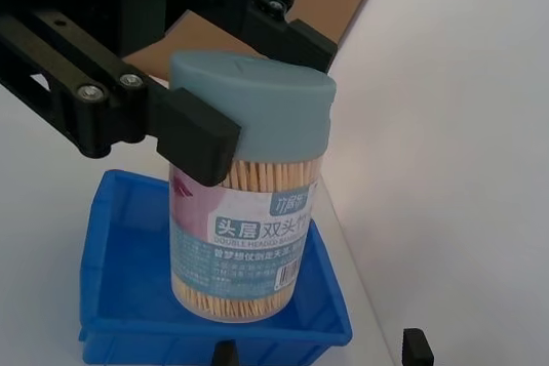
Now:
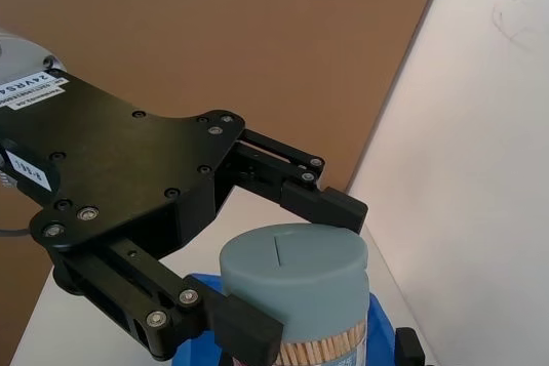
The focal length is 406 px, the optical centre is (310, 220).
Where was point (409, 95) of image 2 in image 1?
[378, 22]
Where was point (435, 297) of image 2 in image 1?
[372, 232]
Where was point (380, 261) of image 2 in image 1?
[322, 193]
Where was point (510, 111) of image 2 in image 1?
[478, 49]
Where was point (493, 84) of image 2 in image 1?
[466, 19]
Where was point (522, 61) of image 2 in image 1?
out of view
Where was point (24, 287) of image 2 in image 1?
out of view
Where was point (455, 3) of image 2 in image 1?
out of view
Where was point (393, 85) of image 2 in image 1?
[363, 9]
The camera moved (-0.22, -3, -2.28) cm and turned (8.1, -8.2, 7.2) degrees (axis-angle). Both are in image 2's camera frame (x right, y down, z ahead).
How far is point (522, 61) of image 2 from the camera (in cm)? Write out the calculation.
In image 1: out of view, so can't triangulate
Estimated depth ≈ 48.3 cm
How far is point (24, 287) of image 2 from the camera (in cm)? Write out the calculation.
In image 1: out of view, so can't triangulate
Estimated depth ≈ 83.1 cm
